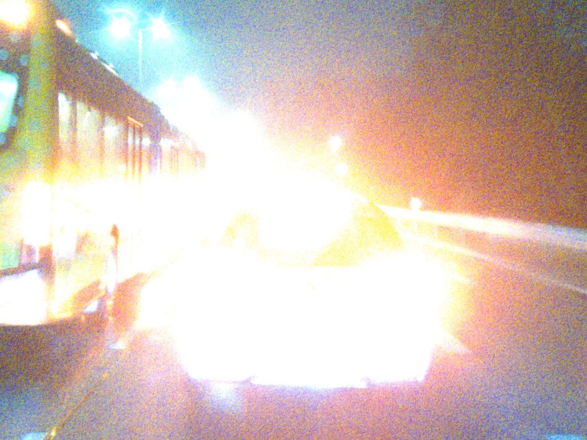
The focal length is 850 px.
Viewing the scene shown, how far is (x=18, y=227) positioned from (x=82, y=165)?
724 millimetres

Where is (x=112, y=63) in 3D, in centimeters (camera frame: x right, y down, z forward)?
(-235, -193, 1097)

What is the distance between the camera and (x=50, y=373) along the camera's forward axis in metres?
7.10

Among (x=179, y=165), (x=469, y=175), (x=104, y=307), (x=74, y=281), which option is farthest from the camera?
(x=469, y=175)

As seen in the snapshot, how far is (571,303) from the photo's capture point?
1202cm

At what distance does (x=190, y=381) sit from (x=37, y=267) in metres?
2.10

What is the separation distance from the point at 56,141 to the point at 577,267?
12.2 meters

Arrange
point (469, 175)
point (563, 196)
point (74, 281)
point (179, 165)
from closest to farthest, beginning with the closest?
point (74, 281) → point (179, 165) → point (563, 196) → point (469, 175)

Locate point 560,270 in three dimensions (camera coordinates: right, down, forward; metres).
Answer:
(5.08, 0.91, 16.30)

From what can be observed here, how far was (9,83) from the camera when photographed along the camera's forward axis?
6.81 metres

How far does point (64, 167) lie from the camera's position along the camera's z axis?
7099mm

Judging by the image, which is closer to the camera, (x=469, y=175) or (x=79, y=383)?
(x=79, y=383)

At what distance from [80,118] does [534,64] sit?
889 inches

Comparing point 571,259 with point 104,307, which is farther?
point 571,259

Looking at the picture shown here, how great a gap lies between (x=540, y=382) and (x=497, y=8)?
85.5 ft

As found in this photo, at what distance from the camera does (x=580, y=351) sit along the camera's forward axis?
27.7 ft

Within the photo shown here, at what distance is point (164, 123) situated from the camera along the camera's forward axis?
49.2ft

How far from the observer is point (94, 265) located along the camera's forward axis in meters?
8.80

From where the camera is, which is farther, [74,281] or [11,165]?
[74,281]

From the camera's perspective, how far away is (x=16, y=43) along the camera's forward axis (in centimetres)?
687

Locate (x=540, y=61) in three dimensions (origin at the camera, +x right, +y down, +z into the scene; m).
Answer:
(7.86, -4.81, 27.01)

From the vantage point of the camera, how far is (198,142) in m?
24.2

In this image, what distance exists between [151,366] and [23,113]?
7.62 ft
